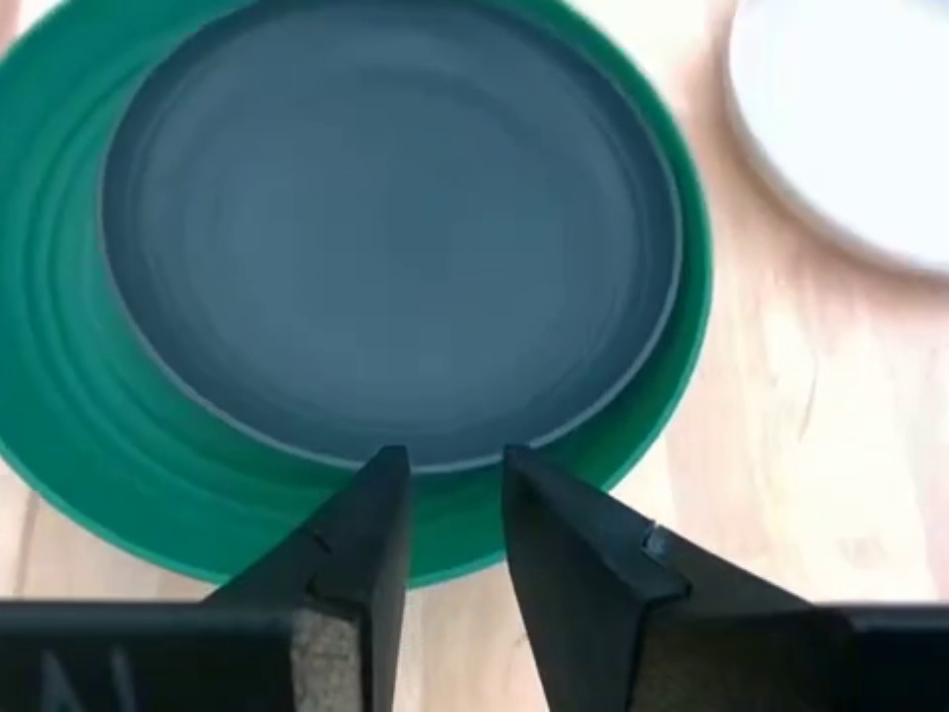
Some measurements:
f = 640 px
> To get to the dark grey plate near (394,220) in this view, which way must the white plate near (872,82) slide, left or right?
left
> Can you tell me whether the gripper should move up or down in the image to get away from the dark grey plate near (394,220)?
down
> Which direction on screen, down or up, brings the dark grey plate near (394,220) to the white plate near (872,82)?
up
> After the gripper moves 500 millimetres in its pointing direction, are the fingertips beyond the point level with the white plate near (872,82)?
yes
